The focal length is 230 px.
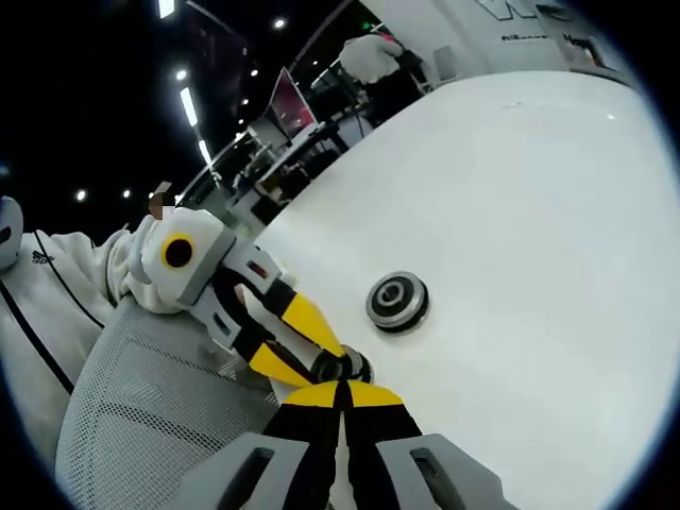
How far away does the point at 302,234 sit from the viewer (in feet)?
1.21

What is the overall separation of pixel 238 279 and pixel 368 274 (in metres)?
0.12

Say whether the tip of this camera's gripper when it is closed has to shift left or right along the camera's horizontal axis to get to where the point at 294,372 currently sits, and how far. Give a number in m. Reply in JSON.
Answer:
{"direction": "left", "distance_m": 0.034}

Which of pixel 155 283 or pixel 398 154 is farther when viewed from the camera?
pixel 398 154

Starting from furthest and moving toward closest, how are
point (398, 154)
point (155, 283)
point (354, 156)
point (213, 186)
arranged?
point (213, 186), point (354, 156), point (398, 154), point (155, 283)

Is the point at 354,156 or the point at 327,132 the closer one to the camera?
the point at 354,156

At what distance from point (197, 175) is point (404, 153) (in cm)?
534.6

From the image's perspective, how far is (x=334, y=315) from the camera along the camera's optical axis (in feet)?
0.65

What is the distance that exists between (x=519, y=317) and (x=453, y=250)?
0.08 metres

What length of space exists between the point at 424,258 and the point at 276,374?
14.1 cm

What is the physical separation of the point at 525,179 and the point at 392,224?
15.3cm

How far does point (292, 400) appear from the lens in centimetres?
7.8

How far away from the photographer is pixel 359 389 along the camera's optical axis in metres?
0.09

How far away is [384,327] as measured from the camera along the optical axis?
14.3cm

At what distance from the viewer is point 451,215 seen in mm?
187

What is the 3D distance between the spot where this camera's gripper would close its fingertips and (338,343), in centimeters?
1.9

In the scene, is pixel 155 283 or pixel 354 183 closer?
pixel 155 283

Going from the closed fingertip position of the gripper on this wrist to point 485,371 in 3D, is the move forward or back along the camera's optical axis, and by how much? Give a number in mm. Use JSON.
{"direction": "back", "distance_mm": 31}

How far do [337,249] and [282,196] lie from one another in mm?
3867

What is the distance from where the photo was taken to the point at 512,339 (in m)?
0.10

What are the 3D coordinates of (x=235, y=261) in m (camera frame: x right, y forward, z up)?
(-0.088, 0.168, 0.006)

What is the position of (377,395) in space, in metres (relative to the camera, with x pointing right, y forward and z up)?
(0.015, 0.085, -0.054)

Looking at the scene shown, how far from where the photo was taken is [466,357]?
0.11 meters

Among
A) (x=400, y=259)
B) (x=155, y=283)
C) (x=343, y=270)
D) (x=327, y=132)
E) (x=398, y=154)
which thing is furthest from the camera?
(x=327, y=132)

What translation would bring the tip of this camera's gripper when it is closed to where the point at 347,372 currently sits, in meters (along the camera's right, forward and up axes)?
(-0.001, 0.000, 0.000)

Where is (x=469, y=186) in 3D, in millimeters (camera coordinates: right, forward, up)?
(130, 195, 86)

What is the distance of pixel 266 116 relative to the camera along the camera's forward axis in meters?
3.81
